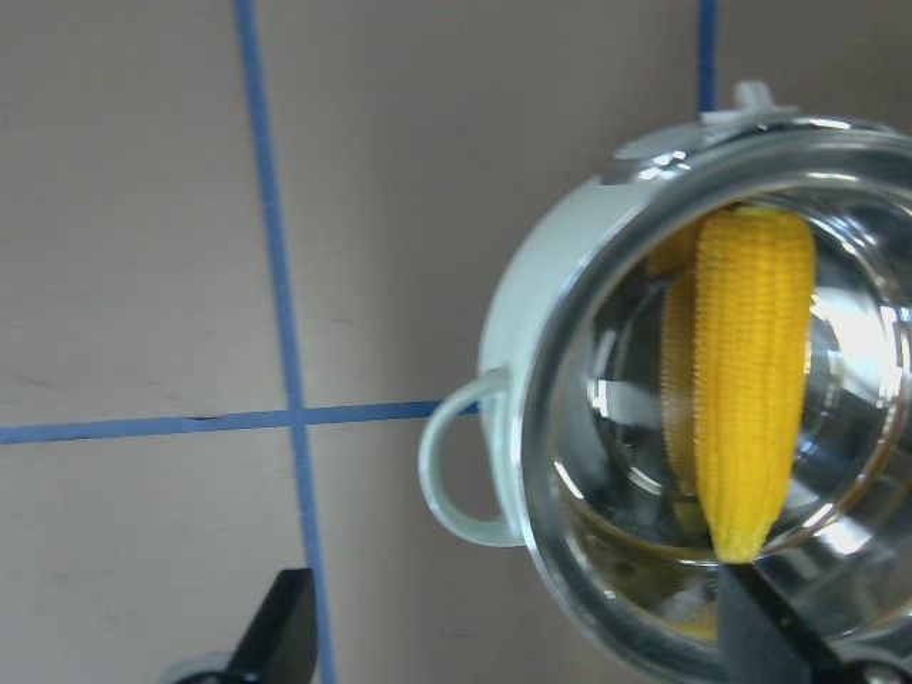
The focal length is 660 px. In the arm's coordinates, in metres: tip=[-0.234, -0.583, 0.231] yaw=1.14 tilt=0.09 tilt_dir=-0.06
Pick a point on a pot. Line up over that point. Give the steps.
Pot: at (572, 328)
Where the gripper would land: (479, 427)
Gap right in the picture ≈ 0.033 m
Gap up in the picture ≈ 0.046 m
Picture right, in the arm's axes = (cos(yaw), sin(yaw)) = (cos(1.14), sin(1.14)) = (0.418, 0.909)
Picture up, in the arm's axes = (-sin(yaw), cos(yaw)) = (-0.909, 0.418)
Move = gap right × picture right + gap up × picture up = 0.033 × (0.418, 0.909) + 0.046 × (-0.909, 0.418) = (-0.028, 0.049) m
Goal = tip + move = (-0.234, -0.583) + (-0.028, 0.049) = (-0.262, -0.534) m
Distance to move = √((-0.028)² + 0.049²) = 0.056 m
Lined up before moving (within 0.02 m)? 0.056 ≥ 0.02, so no
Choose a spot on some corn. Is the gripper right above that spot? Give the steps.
Corn: at (755, 252)
Where the gripper would land: (479, 427)
Gap right in the picture ≈ 0.122 m
Gap up in the picture ≈ 0.070 m
Picture right, in the arm's axes = (cos(yaw), sin(yaw)) = (cos(1.14), sin(1.14)) = (0.418, 0.909)
Picture up, in the arm's axes = (-sin(yaw), cos(yaw)) = (-0.909, 0.418)
Move = gap right × picture right + gap up × picture up = 0.122 × (0.418, 0.909) + 0.070 × (-0.909, 0.418) = (-0.013, 0.140) m
Goal = tip + move = (-0.234, -0.583) + (-0.013, 0.140) = (-0.247, -0.443) m
Distance to move = √((-0.013)² + 0.140²) = 0.141 m
Lined up (within 0.02 m)? 0.141 ≥ 0.02, so no
